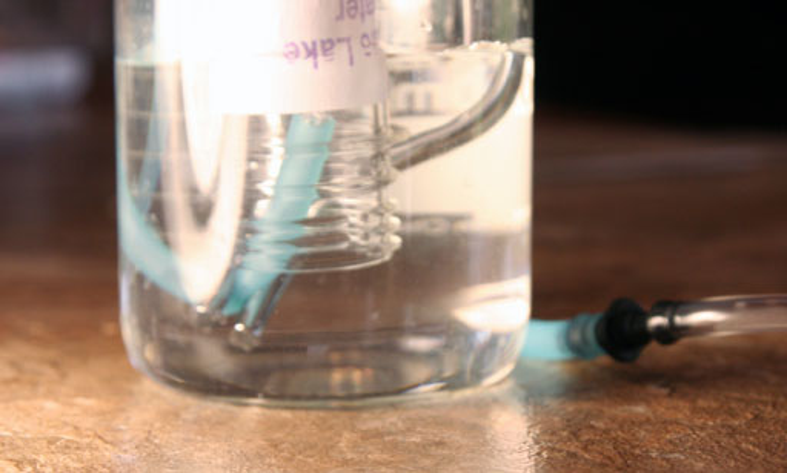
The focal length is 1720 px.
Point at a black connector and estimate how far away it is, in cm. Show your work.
Location: (635, 327)
Edge pixels: (597, 337), (675, 318)
Apparent size = sqrt((675 - 597)^2 + (337 - 318)^2) = 80 px
Actual size: about 1.7 cm
Depth = focal length * actual size / apparent size = 1720 * 1.7 / 80 = 36.5 cm
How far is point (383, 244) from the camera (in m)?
0.34
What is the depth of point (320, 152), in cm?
34.0
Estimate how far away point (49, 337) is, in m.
0.41
